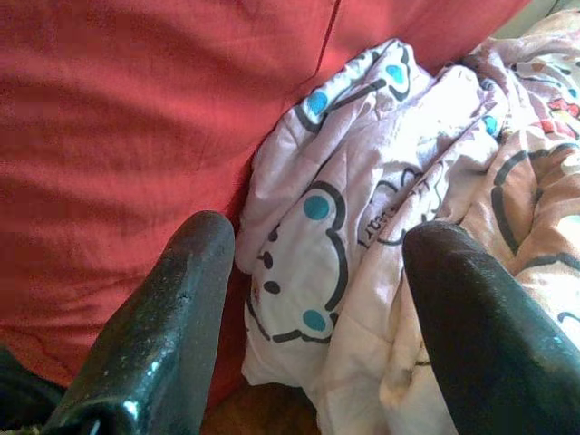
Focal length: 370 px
Of the red cushion near x=117, y=118 and the spot at pixel x=438, y=234, nearest the camera position is the spot at pixel x=438, y=234.
Of the spot at pixel x=552, y=75 and the quilt near x=362, y=209, nearest the camera position is the quilt near x=362, y=209.
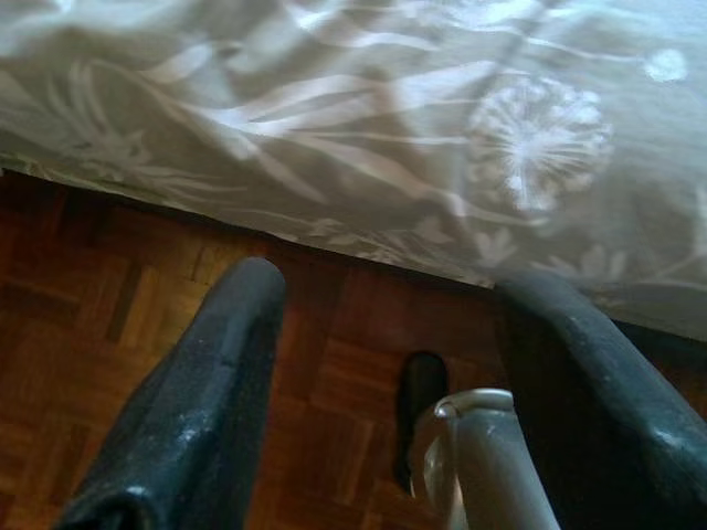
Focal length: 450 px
Of the wooden parquet floor near x=111, y=319 and the spot at pixel x=315, y=147, nearest the camera position is the spot at pixel x=315, y=147.
Of the spot at pixel x=134, y=279 and the spot at pixel x=530, y=72, nearest the camera position is the spot at pixel x=530, y=72.
